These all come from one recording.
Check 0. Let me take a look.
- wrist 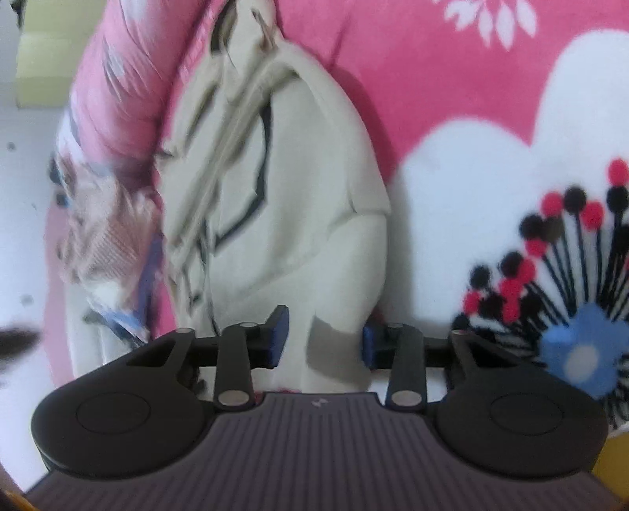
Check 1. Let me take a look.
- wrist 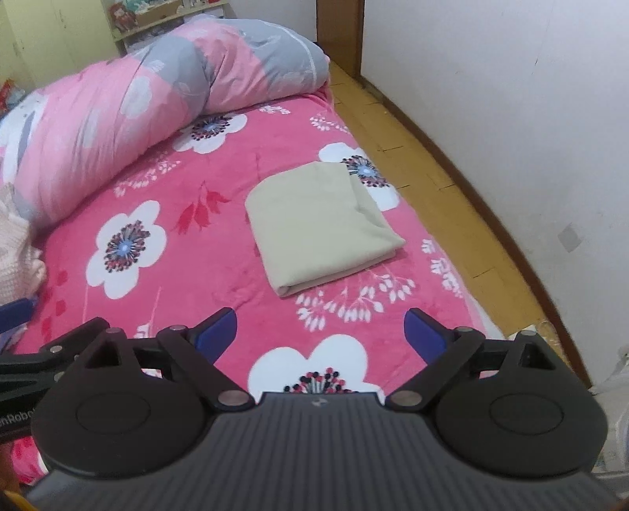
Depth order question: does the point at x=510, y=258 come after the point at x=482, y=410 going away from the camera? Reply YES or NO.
YES
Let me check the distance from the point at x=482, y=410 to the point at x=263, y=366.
0.394 metres
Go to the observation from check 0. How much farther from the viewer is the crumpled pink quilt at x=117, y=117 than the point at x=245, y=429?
0.437 metres
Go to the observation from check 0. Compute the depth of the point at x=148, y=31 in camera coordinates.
0.375 metres
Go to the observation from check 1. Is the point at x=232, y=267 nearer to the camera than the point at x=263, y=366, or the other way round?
the point at x=263, y=366
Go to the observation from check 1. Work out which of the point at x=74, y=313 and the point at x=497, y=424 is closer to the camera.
the point at x=497, y=424
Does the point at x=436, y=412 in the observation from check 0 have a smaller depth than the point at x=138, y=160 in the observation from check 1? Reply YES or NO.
YES
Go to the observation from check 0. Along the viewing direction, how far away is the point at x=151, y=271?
0.642 metres
